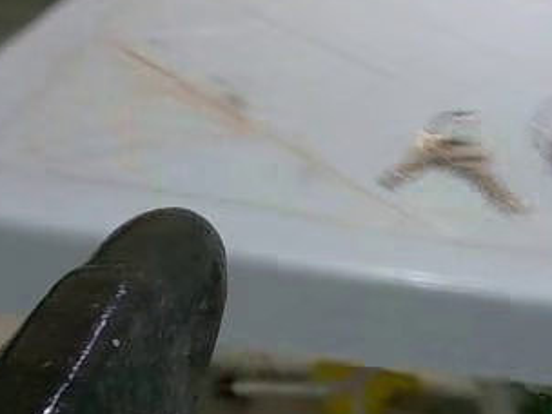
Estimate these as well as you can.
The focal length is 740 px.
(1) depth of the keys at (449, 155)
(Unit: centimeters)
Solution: approx. 33.4 centimeters
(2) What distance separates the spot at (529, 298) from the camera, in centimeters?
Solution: approx. 25.1 centimeters
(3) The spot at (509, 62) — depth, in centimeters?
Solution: approx. 47.6 centimeters
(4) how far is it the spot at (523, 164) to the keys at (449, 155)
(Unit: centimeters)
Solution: approx. 3.9 centimeters
